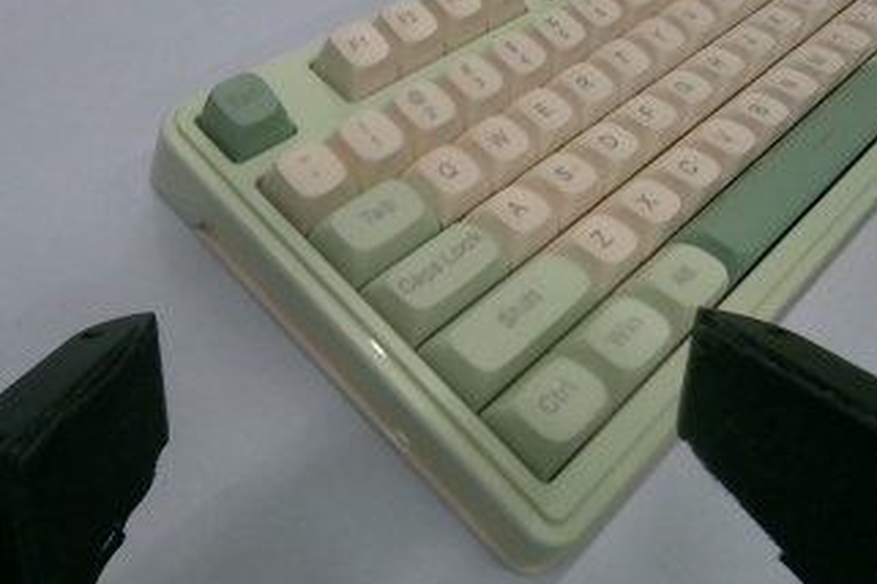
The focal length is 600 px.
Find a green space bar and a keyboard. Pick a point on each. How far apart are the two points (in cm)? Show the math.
Green space bar: at (758, 208), depth ≈ 14.9 cm
Keyboard: at (555, 159), depth ≈ 15.3 cm
Offset in the image plane ≈ 5.2 cm
Depth offset = 15.3 − 14.9 = 0.4 cm
Straight-line distance = √(offset in the image plane² + depth offset²) = √(5.2² + 0.4²) = 5.2 cm
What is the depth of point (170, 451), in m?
0.137
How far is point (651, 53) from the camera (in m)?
0.181
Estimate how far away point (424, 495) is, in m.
0.134
